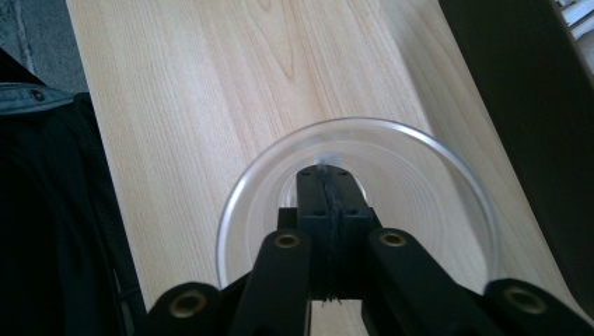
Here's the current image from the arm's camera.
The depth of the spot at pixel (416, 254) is 6.7 cm.
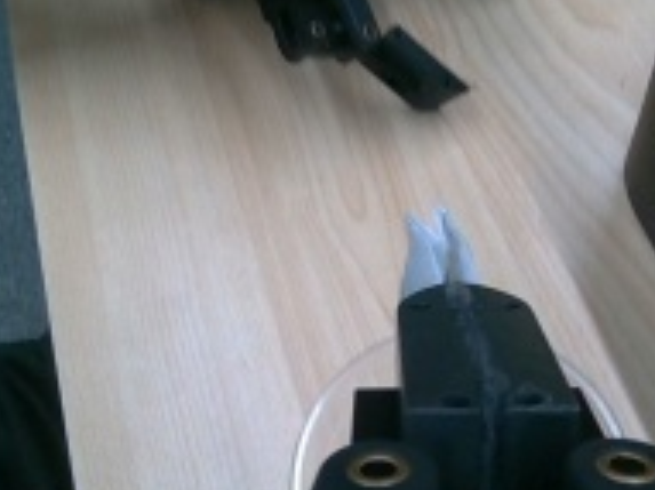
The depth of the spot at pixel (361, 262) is 28.1 cm.
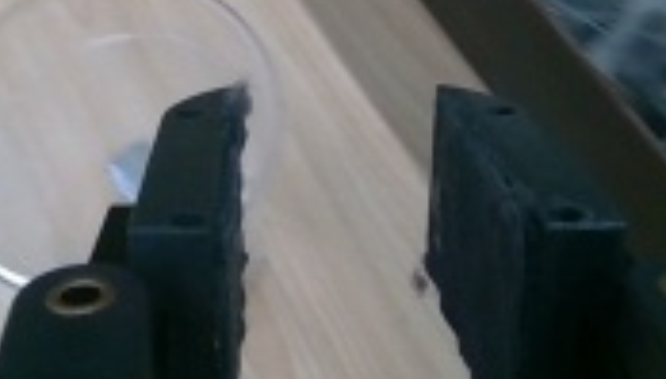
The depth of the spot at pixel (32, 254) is 24.8 cm.
